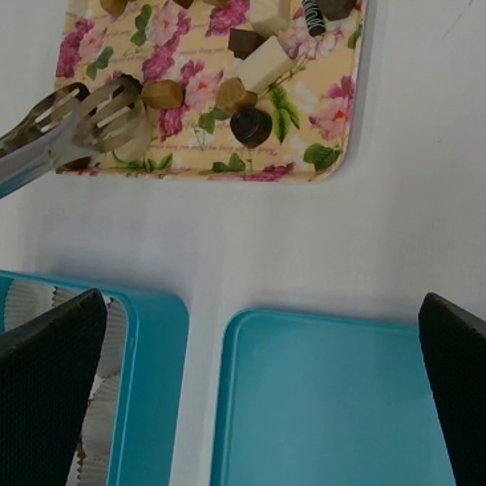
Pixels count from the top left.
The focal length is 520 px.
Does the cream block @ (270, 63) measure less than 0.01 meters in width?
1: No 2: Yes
1: No
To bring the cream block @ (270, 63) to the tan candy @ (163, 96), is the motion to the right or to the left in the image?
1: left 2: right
1: left
